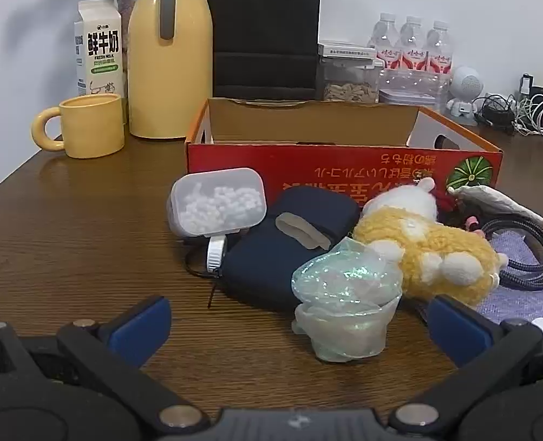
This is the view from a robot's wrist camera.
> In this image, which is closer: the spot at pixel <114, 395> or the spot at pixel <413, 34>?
spot at pixel <114, 395>
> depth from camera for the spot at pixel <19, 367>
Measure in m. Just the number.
0.069
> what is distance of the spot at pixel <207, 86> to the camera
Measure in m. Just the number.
0.606
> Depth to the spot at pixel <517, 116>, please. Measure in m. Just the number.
0.805
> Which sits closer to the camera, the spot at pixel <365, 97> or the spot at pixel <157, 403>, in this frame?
spot at pixel <157, 403>
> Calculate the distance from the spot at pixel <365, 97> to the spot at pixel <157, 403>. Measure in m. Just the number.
0.728
